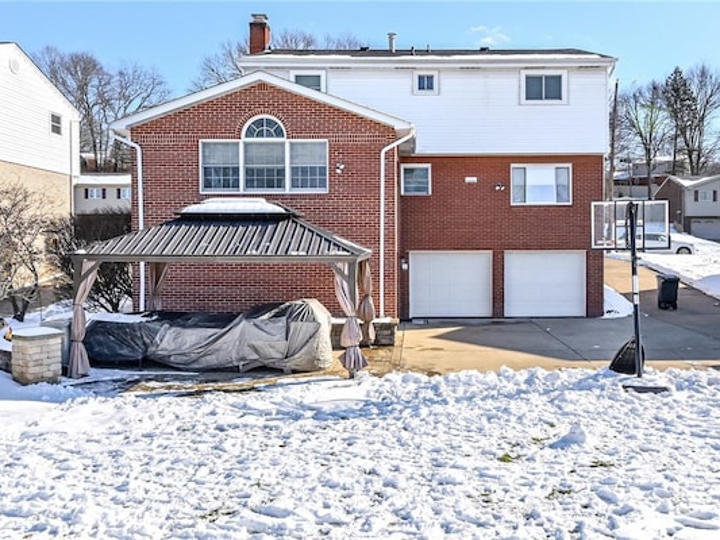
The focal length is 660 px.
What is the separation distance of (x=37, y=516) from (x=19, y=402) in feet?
13.6

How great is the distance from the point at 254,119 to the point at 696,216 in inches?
1805

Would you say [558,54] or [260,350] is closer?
[260,350]

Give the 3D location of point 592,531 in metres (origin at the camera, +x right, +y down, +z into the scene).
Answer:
(1.67, 1.88, 4.71)

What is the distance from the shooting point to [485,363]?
38.1ft

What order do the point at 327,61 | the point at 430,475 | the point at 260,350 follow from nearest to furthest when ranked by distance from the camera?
the point at 430,475, the point at 260,350, the point at 327,61

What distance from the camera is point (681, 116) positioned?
192 feet

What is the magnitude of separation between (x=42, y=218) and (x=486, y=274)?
12303 millimetres

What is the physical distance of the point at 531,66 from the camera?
17939mm

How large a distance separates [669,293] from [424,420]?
1375 cm

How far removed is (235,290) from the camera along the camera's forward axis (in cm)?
1430

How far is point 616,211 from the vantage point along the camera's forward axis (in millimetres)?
10870

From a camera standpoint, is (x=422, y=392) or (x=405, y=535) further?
(x=422, y=392)

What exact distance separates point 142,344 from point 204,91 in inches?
222

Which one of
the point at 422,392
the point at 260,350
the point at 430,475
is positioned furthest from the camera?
the point at 260,350

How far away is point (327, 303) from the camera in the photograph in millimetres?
14197

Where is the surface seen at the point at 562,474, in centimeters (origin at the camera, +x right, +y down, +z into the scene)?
(183, 185, 591)

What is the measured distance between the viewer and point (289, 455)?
6631 millimetres

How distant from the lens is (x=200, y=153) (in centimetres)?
1434

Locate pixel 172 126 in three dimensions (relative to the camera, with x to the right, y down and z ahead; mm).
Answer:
(-4027, -3088, 14281)

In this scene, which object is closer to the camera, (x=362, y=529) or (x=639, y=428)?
(x=362, y=529)

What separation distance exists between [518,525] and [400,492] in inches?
43.4

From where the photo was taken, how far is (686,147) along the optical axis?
6034 centimetres
